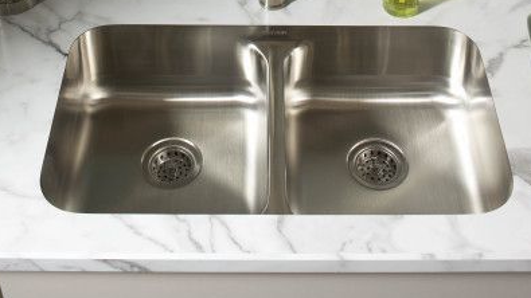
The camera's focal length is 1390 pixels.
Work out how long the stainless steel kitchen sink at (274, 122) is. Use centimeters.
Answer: My estimate is 81.6 centimeters.
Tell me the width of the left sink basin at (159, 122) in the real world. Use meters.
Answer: About 0.349 meters.
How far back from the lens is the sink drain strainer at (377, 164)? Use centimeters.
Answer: 252.3 centimeters or so.
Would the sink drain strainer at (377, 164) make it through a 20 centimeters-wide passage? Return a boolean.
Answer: true
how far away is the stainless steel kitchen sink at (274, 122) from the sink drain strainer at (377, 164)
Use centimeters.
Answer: Roughly 22.2 centimeters in a straight line.
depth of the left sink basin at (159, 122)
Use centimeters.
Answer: Maybe 260.7 centimeters.
